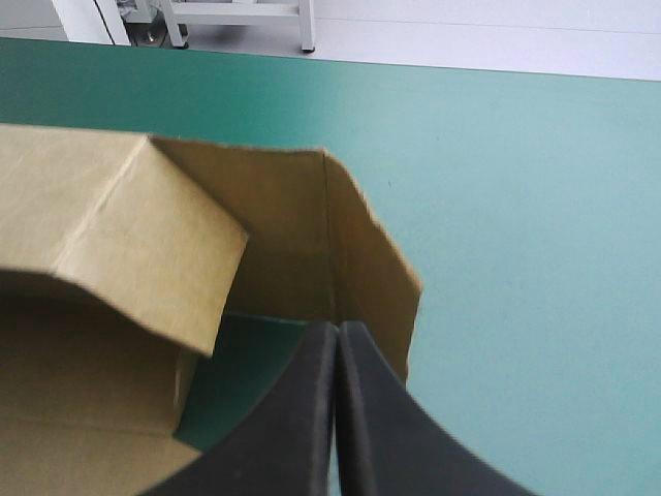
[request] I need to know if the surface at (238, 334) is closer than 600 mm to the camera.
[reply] yes
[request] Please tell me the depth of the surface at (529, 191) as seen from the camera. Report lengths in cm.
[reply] about 49.8 cm
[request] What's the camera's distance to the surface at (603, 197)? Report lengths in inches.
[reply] about 19.4 in
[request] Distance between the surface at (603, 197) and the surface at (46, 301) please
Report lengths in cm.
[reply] about 50.1 cm
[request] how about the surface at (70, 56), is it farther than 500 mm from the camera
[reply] yes
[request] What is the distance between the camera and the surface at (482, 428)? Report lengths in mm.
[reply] about 359 mm
